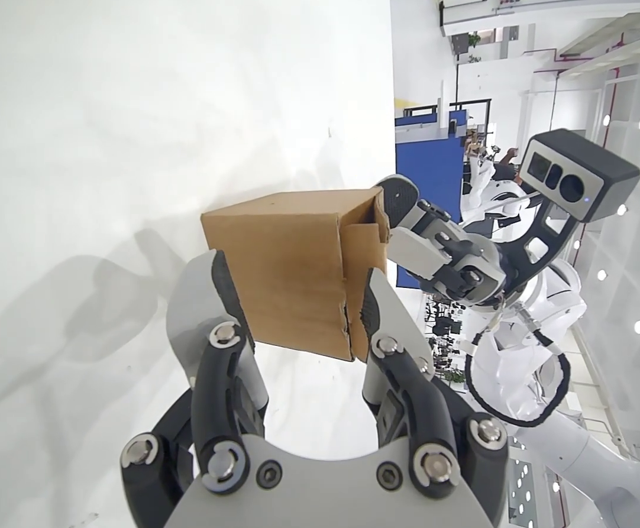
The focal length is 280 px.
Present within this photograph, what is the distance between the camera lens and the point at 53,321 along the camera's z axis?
0.096m

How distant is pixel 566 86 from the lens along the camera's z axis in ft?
16.305

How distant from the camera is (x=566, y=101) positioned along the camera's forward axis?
502.9cm

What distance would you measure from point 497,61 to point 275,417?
286.78 inches

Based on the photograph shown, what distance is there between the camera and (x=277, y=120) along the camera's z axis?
20.7 centimetres

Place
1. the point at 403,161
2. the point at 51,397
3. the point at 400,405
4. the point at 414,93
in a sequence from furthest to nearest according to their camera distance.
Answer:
1. the point at 414,93
2. the point at 403,161
3. the point at 51,397
4. the point at 400,405

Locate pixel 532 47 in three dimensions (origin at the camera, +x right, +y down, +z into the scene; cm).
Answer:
(400.5, -411.1, 505.3)

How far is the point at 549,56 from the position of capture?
4.951 metres

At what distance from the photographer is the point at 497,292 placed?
0.766 feet

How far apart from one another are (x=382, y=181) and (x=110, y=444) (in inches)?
8.57

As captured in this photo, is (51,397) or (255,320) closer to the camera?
(51,397)

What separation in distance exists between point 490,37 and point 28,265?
7428 millimetres

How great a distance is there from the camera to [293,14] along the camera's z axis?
0.706 feet

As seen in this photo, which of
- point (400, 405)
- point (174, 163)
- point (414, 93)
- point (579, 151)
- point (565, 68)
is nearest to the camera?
point (400, 405)

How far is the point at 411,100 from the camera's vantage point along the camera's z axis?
3634 millimetres

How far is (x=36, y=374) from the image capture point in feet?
0.301

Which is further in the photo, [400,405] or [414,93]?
[414,93]

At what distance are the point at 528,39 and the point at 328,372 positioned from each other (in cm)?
747.2

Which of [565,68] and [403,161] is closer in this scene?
[403,161]

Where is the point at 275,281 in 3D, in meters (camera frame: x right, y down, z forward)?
(-0.023, 0.009, 0.149)

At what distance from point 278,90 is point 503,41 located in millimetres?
7280

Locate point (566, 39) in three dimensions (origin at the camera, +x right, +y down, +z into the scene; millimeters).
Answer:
(4582, -4202, 4842)

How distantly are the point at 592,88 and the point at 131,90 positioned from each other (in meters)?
7.663
